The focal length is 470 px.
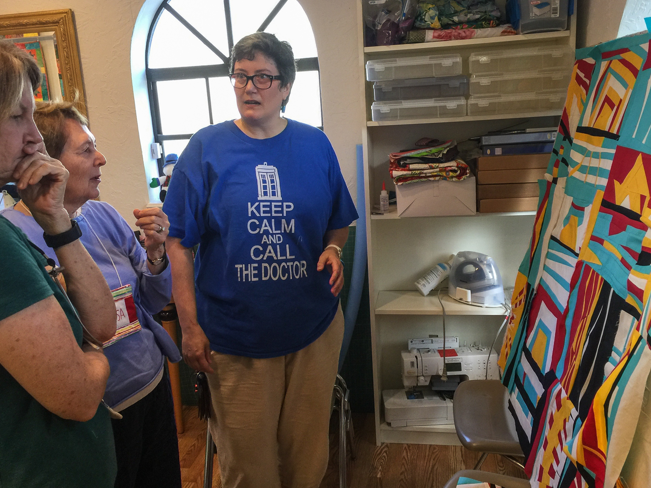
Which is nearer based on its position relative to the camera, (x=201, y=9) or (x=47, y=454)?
(x=47, y=454)

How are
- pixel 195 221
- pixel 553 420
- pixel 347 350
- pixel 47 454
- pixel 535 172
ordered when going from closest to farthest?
pixel 47 454
pixel 553 420
pixel 195 221
pixel 535 172
pixel 347 350

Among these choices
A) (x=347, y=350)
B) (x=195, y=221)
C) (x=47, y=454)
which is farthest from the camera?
(x=347, y=350)

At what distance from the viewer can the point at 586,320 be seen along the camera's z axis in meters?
0.98

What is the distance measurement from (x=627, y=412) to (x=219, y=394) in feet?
3.58

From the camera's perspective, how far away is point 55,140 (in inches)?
44.9

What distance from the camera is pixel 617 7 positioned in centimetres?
139

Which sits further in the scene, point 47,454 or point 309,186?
point 309,186

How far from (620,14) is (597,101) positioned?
1.57 ft

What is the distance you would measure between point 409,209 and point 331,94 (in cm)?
72

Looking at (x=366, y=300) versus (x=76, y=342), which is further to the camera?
(x=366, y=300)

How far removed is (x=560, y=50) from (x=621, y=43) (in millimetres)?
843

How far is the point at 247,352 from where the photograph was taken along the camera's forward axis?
54.5 inches

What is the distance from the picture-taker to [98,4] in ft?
7.62

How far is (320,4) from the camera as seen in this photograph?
7.04ft

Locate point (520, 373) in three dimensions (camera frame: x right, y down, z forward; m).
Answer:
(0.57, 0.38, 1.37)

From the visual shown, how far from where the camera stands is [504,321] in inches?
85.0

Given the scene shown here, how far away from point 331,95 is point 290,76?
79 centimetres

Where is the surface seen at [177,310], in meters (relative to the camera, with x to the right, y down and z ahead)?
(-0.44, 0.20, 1.38)

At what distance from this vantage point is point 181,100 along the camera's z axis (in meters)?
2.59

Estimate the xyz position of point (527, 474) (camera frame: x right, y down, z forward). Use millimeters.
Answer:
(508, 579, 1171)

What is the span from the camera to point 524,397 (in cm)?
129

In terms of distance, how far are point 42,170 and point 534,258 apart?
50.5 inches
